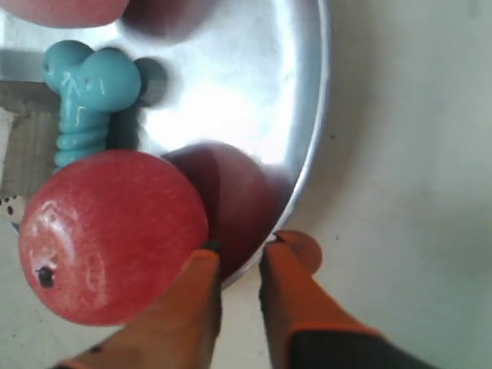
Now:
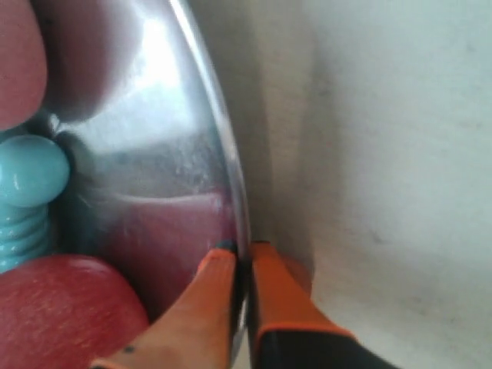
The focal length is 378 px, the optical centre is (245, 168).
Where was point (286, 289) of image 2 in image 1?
on the gripper
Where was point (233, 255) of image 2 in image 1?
on the gripper
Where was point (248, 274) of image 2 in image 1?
on the gripper
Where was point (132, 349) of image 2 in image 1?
on the gripper
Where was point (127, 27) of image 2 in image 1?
out of view
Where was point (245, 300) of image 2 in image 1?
on the gripper
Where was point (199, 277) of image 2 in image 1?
on the gripper
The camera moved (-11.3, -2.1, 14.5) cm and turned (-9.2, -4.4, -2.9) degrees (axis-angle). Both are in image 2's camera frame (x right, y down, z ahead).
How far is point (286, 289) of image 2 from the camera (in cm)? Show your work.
Same point in image 1: it moves with the camera, so can't triangulate
Depth by eye ≈ 8.7 cm
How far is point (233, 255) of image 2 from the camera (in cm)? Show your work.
Same point in image 1: it moves with the camera, so can't triangulate
Depth by eye ≈ 10.5 cm
